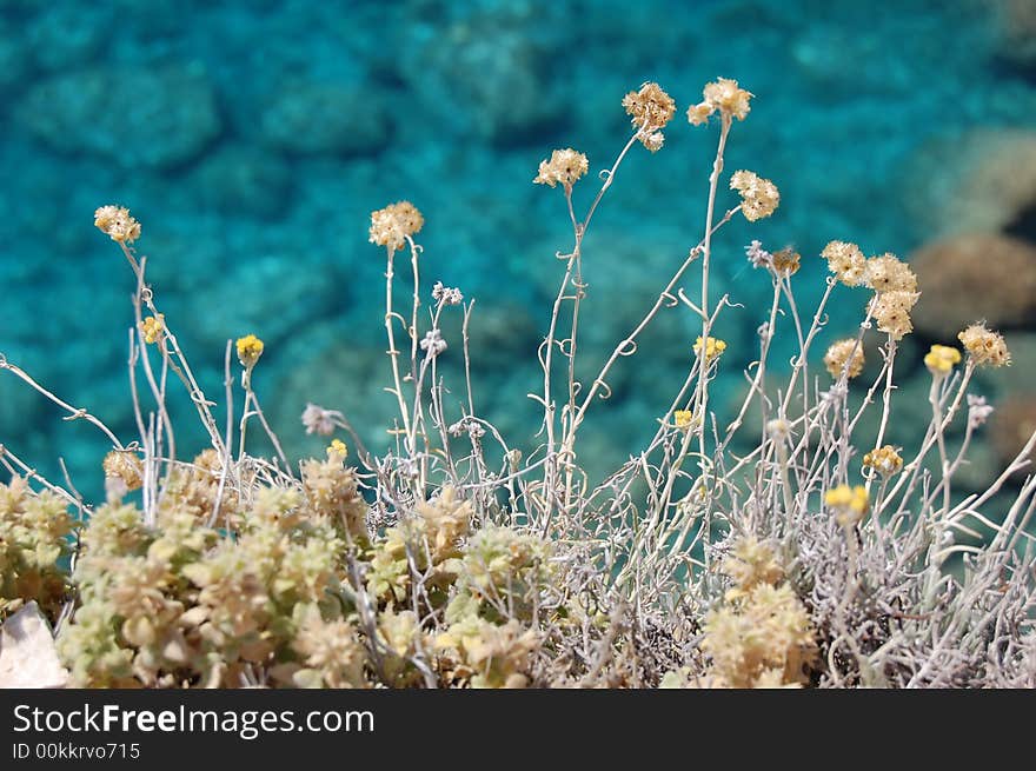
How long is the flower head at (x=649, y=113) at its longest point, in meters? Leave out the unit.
0.032
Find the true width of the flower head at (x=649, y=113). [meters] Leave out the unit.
0.022
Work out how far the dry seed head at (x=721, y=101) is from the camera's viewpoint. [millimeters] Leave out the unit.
713
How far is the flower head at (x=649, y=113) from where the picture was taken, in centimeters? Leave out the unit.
78.2
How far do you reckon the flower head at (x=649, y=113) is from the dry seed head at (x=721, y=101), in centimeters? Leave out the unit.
7.4
